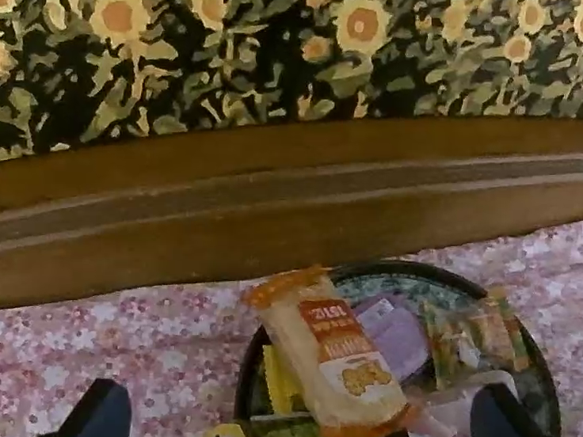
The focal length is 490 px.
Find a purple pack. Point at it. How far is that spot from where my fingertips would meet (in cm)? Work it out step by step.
Where the fingertips would meet: at (295, 380), depth ≈ 13.1 cm
Purple pack: at (392, 328), depth ≈ 24.8 cm
Ahead = object depth - fingertip depth = 24.8 - 13.1 = 11.7 cm
Right of the fingertips ≈ 5.0 cm
Down from the fingertips ≈ 0.4 cm
Distance = √(ahead² + right² + down²) = √(11.7² + 5.0² + 0.4²) = 12.7 cm
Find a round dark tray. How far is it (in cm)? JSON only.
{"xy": [536, 360], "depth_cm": 25.1}
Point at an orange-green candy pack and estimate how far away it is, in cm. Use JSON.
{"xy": [471, 336], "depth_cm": 24.6}
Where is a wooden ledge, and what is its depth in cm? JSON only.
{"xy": [238, 182], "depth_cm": 22.3}
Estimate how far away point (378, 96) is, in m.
0.246
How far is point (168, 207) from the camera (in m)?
0.214
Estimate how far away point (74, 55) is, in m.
0.183
